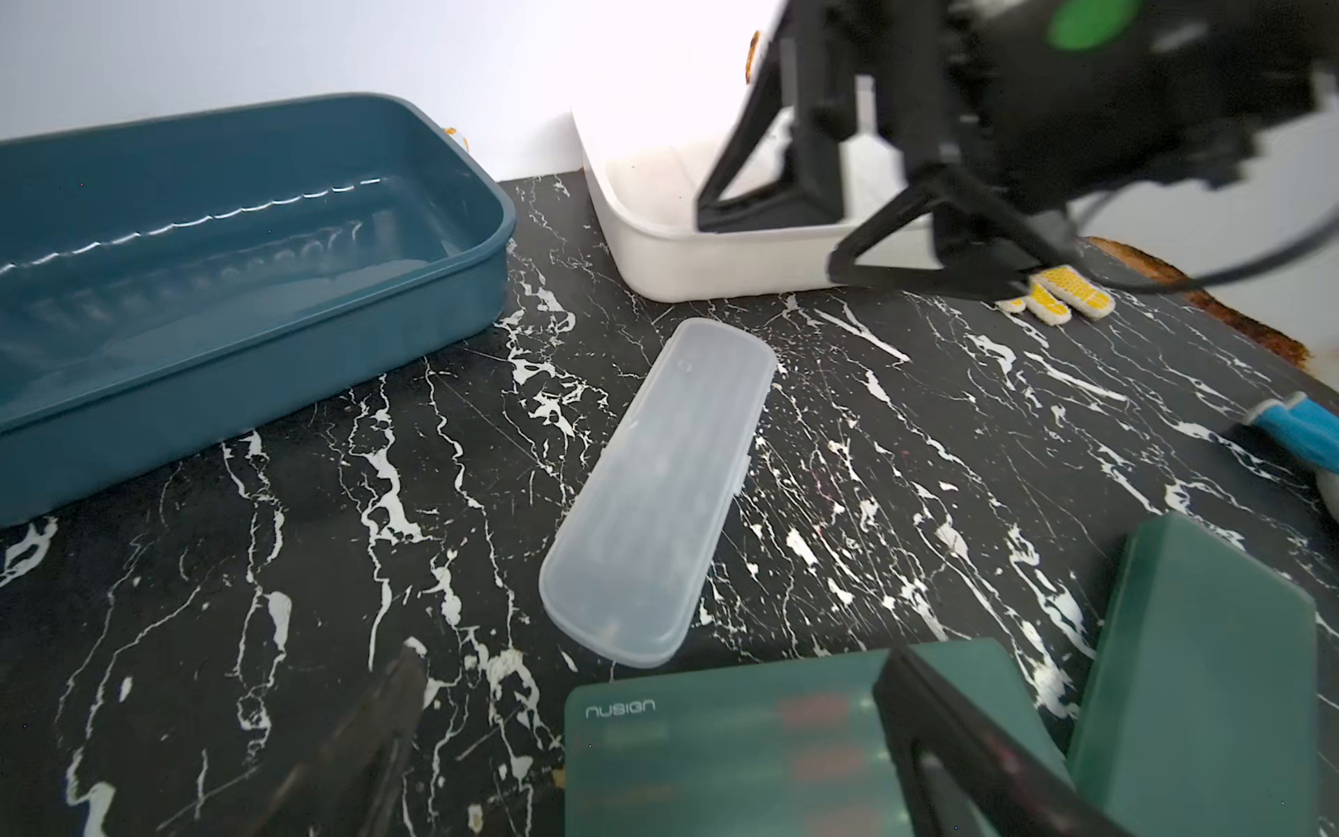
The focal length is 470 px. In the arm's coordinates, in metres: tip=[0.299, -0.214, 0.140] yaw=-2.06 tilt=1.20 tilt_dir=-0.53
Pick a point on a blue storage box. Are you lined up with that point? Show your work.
Blue storage box: pixel (244, 257)
Spot straight below the gripper: (620, 755)
Gap right in the image ≈ -0.294 m
Gap up in the image ≈ 0.283 m
Image right, in the arm's axes = (cos(yaw), sin(yaw)) = (cos(-2.06), sin(-2.06)) = (-0.470, -0.883)
Image up, in the arm's axes = (-sin(yaw), cos(yaw)) = (0.883, -0.470)
Move = gap right · image right + gap up · image up = -0.294 · (-0.470, -0.883) + 0.283 · (0.883, -0.470) = (0.388, 0.127) m
Goal = tip + move = (0.299, -0.214) + (0.388, 0.127) = (0.687, -0.087) m
Length of the move = √(0.388² + 0.127²) = 0.408 m
Lined up (within 0.02 m)? 0.408 ≥ 0.02, so no
